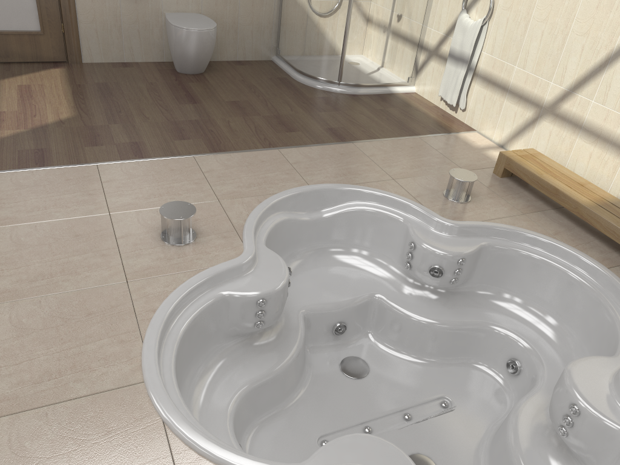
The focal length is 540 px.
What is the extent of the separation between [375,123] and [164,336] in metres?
2.33

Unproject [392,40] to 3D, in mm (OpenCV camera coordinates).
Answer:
(621, -1445, 4036)

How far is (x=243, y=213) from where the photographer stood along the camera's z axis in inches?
99.1

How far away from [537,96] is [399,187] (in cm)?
112

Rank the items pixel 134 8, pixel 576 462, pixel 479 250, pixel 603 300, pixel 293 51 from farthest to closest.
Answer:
pixel 293 51 > pixel 134 8 > pixel 479 250 > pixel 603 300 > pixel 576 462

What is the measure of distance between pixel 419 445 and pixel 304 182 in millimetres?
1390

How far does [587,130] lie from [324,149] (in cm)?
148

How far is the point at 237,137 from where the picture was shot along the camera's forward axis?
10.6 ft

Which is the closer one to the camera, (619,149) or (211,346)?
(211,346)

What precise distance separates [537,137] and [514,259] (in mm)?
1045

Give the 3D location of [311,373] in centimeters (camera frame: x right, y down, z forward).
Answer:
(1, 68, 258)

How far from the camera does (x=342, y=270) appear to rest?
9.47 feet

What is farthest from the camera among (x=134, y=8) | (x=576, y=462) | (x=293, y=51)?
(x=293, y=51)

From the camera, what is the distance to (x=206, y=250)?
2.24 m

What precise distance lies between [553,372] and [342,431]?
99 cm

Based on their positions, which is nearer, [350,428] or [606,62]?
[350,428]

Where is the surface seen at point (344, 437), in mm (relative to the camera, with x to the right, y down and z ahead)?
(105, 617, 1615)

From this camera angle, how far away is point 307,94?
13.2 feet

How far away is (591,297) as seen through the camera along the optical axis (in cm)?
242

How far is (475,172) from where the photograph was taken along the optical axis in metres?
3.18

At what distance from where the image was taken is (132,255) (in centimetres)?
216

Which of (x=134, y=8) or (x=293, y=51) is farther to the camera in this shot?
(x=293, y=51)

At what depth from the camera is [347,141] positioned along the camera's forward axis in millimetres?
3349
